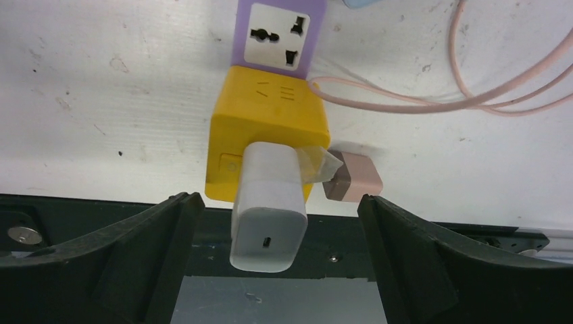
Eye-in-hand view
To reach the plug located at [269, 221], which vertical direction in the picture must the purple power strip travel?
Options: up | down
down
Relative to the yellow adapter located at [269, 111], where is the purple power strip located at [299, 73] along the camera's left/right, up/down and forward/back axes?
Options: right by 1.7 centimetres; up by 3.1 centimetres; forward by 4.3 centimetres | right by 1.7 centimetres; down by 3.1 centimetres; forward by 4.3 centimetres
right by 1.7 centimetres; up by 3.1 centimetres; forward by 4.3 centimetres
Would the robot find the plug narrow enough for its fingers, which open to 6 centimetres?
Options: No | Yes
Yes
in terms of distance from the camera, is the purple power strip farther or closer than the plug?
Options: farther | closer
farther
